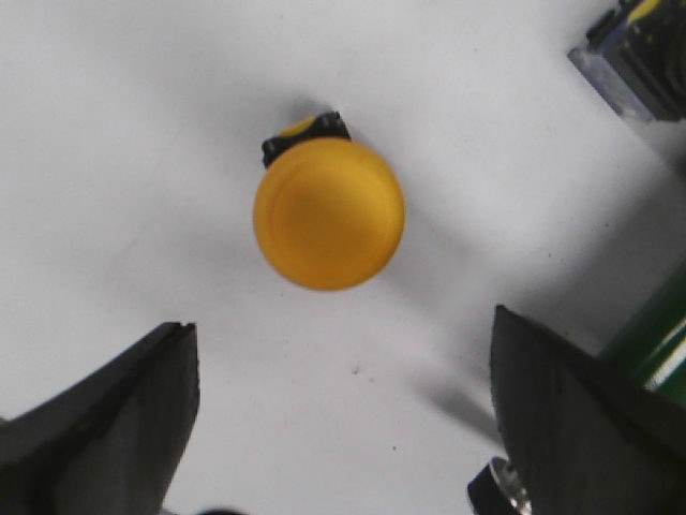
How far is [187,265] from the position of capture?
21.1 centimetres

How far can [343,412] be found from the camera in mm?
234

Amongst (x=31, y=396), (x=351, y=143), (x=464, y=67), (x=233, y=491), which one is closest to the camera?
(x=351, y=143)

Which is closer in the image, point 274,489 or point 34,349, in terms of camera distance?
point 34,349

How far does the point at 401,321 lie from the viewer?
22.4 centimetres

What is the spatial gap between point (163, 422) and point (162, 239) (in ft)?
0.402

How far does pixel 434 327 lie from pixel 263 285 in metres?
0.075

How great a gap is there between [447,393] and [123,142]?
170 millimetres

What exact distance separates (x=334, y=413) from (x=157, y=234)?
0.358 feet

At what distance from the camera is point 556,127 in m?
0.206

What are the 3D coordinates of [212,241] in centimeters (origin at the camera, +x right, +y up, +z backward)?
(-5.2, -0.3, -20.9)

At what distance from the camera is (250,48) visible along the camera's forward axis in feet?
0.625

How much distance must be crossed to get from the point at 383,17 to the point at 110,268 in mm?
142

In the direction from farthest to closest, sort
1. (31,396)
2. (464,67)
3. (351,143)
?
(31,396) > (464,67) > (351,143)

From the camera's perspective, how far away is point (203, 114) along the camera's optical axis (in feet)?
0.641

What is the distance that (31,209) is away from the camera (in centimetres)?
20.0

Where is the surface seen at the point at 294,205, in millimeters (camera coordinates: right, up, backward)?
(-12, 7, -129)

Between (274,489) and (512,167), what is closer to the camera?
(512,167)

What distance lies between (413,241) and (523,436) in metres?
0.120

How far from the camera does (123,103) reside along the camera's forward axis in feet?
0.631

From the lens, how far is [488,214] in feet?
0.701

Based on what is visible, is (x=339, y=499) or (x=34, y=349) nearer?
(x=34, y=349)

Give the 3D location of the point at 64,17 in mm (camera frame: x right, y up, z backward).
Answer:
(-97, 75, -183)
